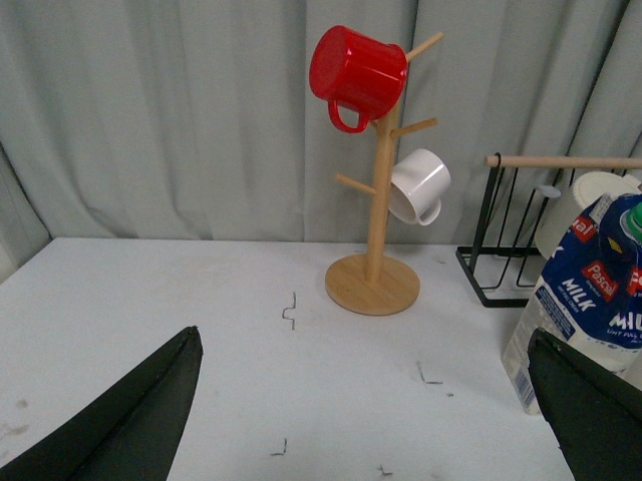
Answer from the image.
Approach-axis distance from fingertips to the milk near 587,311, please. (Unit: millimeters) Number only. 171
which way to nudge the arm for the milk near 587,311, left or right right
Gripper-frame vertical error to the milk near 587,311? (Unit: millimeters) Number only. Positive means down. 133
